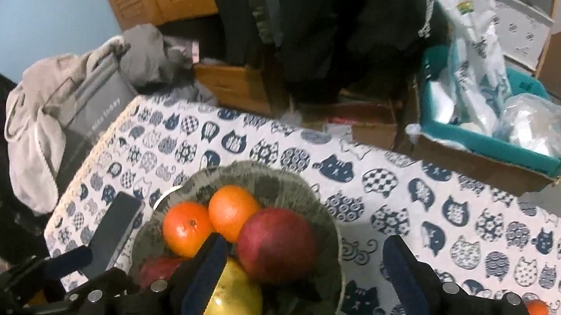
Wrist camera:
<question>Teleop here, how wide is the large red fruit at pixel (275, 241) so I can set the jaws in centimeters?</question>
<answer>6.5 cm</answer>
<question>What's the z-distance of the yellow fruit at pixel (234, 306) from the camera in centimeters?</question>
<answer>17.0 cm</answer>
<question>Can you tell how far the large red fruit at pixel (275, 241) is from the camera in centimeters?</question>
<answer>18.0 cm</answer>
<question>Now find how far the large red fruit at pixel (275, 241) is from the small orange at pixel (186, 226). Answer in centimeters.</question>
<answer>10.8 cm</answer>
